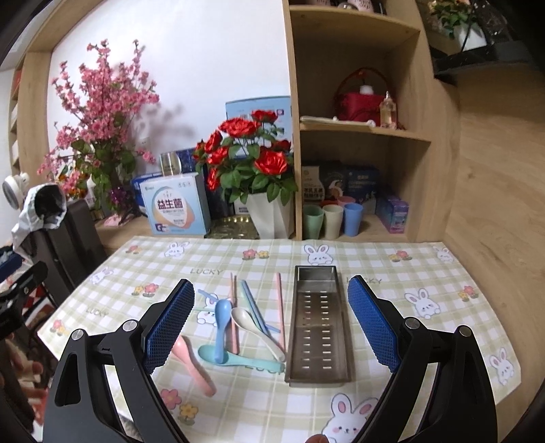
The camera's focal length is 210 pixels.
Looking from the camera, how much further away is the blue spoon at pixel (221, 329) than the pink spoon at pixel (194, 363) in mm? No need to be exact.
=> Roughly 53 mm
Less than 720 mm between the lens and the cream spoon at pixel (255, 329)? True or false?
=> True
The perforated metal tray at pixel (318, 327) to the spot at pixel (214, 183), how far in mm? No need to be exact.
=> Roughly 468 mm
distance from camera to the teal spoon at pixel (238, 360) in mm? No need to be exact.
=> Roughly 296 mm
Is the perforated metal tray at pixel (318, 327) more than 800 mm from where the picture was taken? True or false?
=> False
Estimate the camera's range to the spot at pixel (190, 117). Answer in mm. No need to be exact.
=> Roughly 866 mm
